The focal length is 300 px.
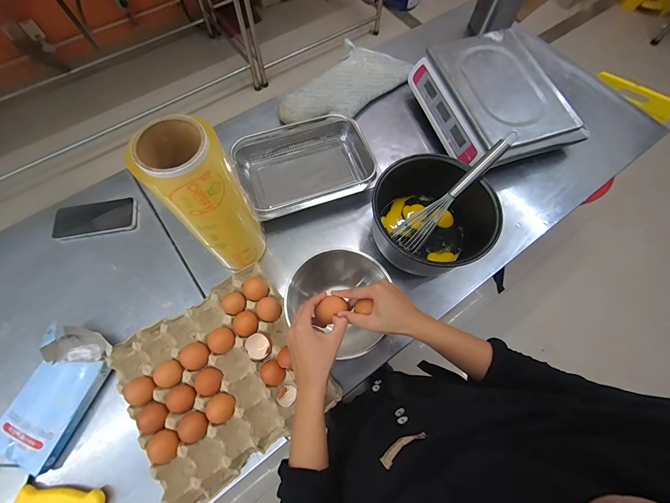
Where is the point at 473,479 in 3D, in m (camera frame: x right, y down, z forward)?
(0.096, 0.158, 0.209)

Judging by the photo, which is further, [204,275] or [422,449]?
[204,275]

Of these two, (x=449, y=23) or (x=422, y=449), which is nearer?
(x=422, y=449)

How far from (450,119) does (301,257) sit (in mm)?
473

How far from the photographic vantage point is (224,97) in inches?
82.48

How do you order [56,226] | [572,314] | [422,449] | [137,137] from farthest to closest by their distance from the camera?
[572,314]
[56,226]
[137,137]
[422,449]

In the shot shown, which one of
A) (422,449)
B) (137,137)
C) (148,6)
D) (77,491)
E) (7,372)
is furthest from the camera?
(148,6)

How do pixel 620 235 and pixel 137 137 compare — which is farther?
pixel 620 235

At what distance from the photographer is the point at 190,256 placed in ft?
2.092

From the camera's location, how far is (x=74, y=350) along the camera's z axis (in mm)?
520

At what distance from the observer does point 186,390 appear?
1.678ft

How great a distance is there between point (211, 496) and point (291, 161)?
665 mm

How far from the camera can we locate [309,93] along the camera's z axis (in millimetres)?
777

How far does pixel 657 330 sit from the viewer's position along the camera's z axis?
1.554m

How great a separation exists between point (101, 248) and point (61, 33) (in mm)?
2063

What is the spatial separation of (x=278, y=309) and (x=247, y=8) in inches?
66.94

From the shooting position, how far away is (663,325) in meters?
1.534

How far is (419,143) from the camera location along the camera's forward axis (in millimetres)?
768

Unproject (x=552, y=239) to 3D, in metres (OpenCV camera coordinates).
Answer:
(1.041, -0.059, 1.443)

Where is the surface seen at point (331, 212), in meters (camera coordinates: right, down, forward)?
(-0.008, -0.088, 0.683)

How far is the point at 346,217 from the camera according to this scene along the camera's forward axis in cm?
68.2

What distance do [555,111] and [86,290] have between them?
3.505 ft

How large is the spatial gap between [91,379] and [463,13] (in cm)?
185.1
